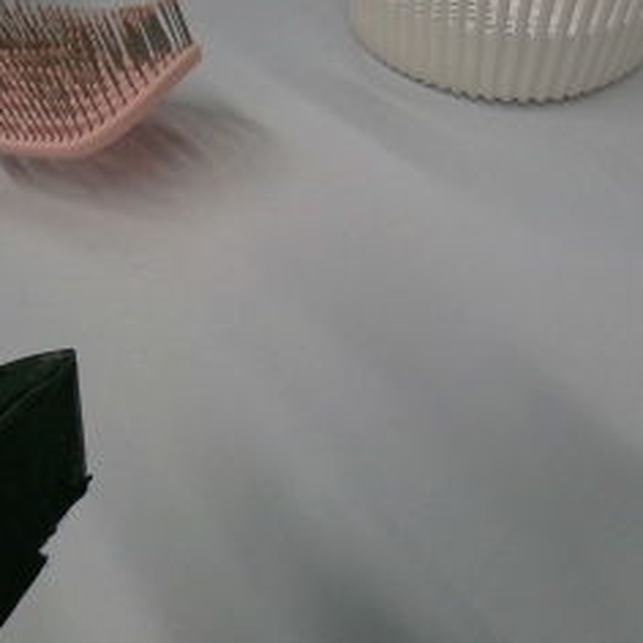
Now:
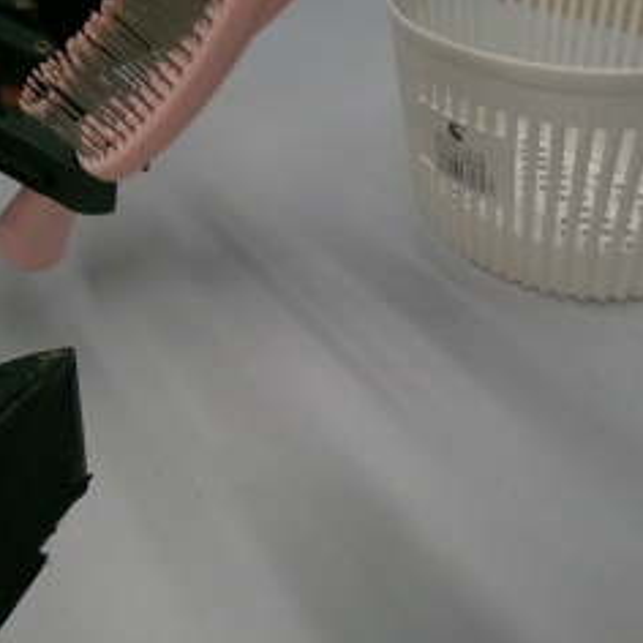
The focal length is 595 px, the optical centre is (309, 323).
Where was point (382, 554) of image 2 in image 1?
[324, 299]
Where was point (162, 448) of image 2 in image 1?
[96, 231]
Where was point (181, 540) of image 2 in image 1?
[120, 302]
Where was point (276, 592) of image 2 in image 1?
[221, 335]
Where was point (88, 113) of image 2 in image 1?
moved
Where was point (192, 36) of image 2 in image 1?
moved
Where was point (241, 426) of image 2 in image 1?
[178, 209]
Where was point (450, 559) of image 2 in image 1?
[389, 299]
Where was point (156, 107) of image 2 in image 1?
moved
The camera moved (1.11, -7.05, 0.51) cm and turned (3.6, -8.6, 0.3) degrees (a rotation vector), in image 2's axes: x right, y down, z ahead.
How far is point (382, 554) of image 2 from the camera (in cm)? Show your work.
Same point in image 1: (324, 299)
Lens distortion: small
With the camera's turn undone = (324, 299) rotated by (-3.6, 8.6, -0.3) degrees = (414, 336)
Parallax in y = 336 - 554 = -218 px
Pixels from centre = 336 - 323 = 13 px
Depth = (focal length * move down - pixels from centre * move ahead) / parallax = (595 * (-7.05) - 13 * 0.51) / (-218) = (-4194.75 - 6.63) / (-218) = -4201.38 / (-218) = 19.3 cm
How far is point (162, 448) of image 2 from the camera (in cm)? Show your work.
Same point in image 1: (96, 231)
Lens distortion: small
With the camera's turn undone = (96, 231) rotated by (-3.6, 8.6, -0.3) degrees = (193, 273)
Parallax in y = 273 - 448 = -175 px
Pixels from centre = 273 - 323 = -50 px
Depth = (focal length * move down - pixels from centre * move ahead) / parallax = (595 * (-7.05) - (-50) * 0.51) / (-175) = (-4194.75 - (-25.5)) / (-175) = -4169.25 / (-175) = 23.8 cm
